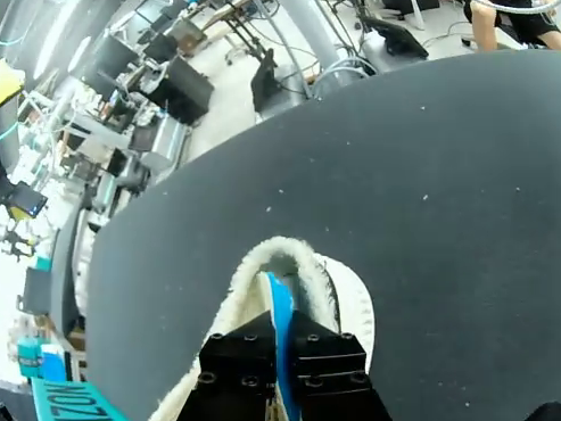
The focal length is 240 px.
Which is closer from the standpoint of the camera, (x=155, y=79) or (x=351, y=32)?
(x=351, y=32)

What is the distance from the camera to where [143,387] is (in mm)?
204

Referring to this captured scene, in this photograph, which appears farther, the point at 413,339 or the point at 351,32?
the point at 351,32

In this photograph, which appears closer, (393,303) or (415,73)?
(393,303)

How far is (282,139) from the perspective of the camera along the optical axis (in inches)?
8.61

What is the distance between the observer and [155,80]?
63.78 inches

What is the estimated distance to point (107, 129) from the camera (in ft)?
5.137

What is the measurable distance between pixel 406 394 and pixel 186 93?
2.156 meters

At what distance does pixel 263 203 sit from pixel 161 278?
15.5 centimetres

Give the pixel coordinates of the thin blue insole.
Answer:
[274,296]

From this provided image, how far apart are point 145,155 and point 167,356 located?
179.9cm

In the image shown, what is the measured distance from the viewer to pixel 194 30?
121.74 inches

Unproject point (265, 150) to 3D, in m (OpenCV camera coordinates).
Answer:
(-0.014, -0.057, 0.225)

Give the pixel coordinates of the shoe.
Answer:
(348,303)

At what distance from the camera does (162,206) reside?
30.0 centimetres

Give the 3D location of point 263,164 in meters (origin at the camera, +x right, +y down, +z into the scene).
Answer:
(-0.016, -0.043, 0.219)

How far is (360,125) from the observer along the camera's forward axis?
179 mm

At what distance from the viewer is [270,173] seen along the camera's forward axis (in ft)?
0.690

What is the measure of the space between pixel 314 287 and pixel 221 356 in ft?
0.170
